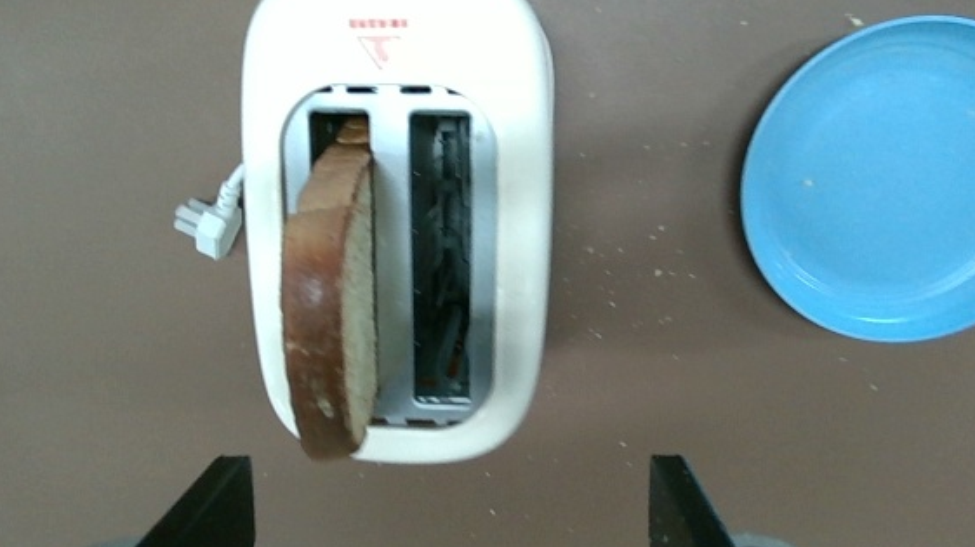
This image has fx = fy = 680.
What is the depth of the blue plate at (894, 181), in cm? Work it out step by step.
True size ≈ 19.5 cm
Opposite edges: (893, 21), (893, 341)
Size in the image = 341 - 21 = 320 px
Distance = focal length × true size / size in the image = 680 × 19.5 / 320 = 41.4 cm
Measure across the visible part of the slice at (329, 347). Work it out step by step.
True size ≈ 11.5 cm
Opposite edges: (324, 151), (333, 458)
Size in the image = √((333 - 324)² + (458 - 151)²) = 307 px
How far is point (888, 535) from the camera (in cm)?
47.8
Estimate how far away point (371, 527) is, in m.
0.498
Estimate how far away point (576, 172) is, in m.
0.432
